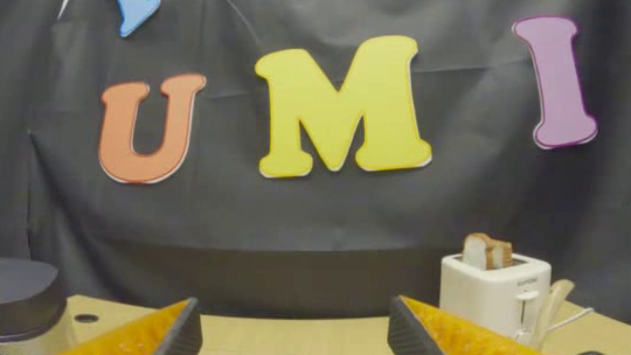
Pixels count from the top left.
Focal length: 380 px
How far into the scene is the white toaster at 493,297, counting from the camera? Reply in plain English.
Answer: The z-distance from the camera to the white toaster at 493,297 is 507 millimetres.
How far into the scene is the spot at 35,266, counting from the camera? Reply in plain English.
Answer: The z-distance from the camera to the spot at 35,266 is 363 millimetres.
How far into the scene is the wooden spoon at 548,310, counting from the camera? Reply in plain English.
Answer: The z-distance from the camera to the wooden spoon at 548,310 is 352 millimetres.
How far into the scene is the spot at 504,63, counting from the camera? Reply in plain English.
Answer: The z-distance from the camera to the spot at 504,63 is 704 millimetres.
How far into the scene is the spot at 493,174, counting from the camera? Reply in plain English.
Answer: The z-distance from the camera to the spot at 493,174 is 708 millimetres.
